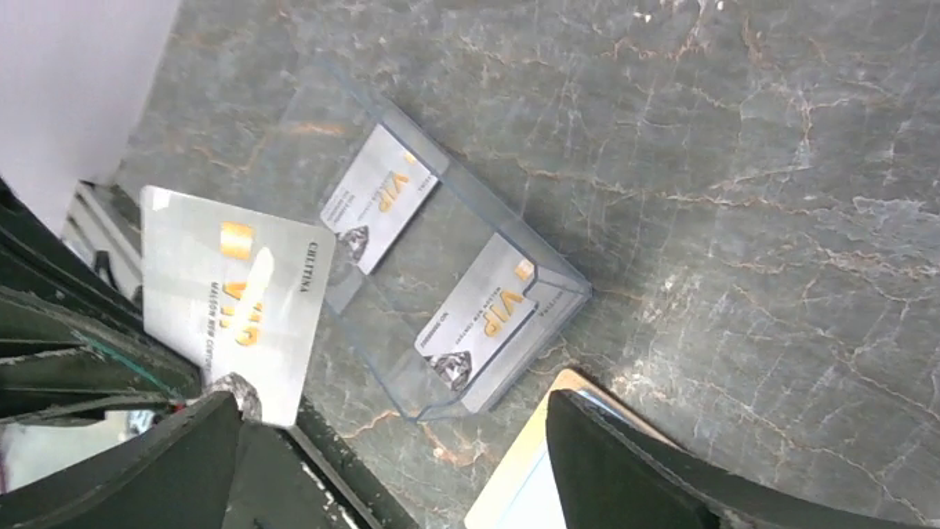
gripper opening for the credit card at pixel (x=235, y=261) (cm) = 5.3
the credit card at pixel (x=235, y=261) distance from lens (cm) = 17.4
